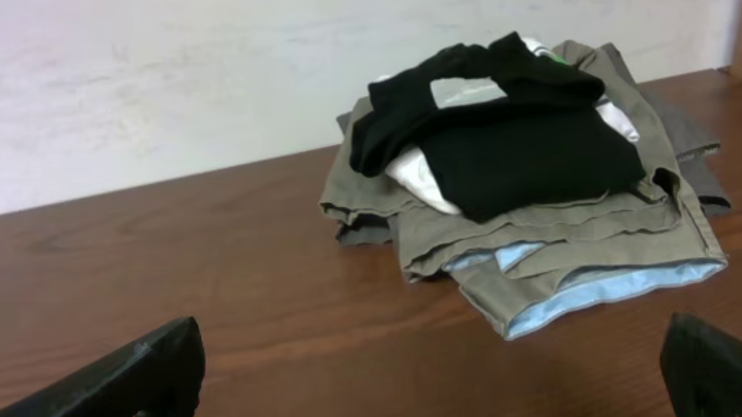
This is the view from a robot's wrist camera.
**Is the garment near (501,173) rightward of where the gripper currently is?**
yes

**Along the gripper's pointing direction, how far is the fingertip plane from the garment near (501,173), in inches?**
9.3

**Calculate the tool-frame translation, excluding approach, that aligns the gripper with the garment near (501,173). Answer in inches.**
right: 2.0, then down: 2.4

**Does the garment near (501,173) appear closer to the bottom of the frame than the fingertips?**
no

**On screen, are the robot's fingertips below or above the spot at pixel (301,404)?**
above

